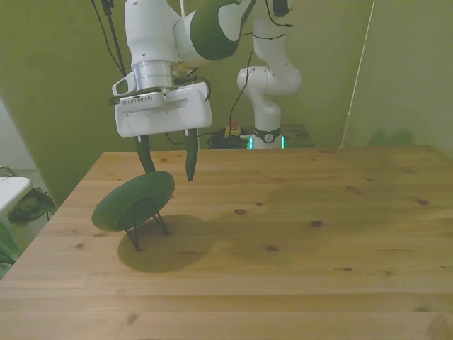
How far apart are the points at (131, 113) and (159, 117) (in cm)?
6.5
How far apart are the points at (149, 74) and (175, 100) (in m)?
0.06
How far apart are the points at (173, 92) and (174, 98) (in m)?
0.01
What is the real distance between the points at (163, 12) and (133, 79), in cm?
13.0
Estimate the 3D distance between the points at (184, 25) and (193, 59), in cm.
6.0
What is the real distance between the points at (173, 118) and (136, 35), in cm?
15.4
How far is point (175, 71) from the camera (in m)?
0.51
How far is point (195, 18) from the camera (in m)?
0.48
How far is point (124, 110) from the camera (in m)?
0.54
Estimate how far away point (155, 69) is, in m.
0.48
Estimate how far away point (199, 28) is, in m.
0.48
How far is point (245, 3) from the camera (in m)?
0.55
